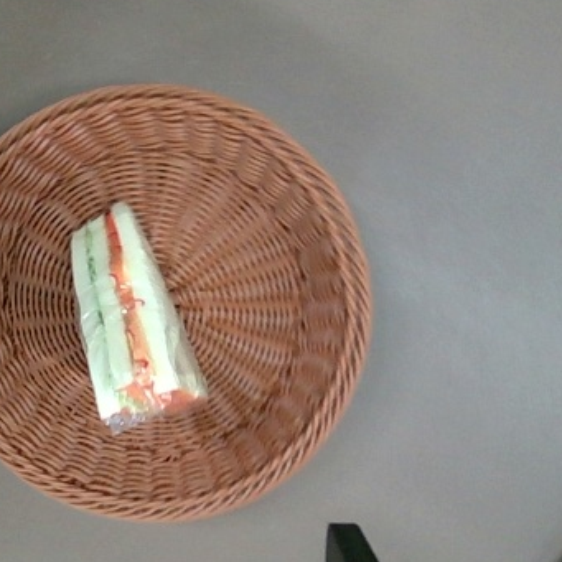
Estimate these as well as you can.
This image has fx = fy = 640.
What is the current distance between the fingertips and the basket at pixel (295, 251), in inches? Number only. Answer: 12.5
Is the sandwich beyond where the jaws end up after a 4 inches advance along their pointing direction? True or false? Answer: true
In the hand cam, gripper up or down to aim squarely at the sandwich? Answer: up
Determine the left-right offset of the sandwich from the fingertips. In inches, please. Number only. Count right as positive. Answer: -0.8
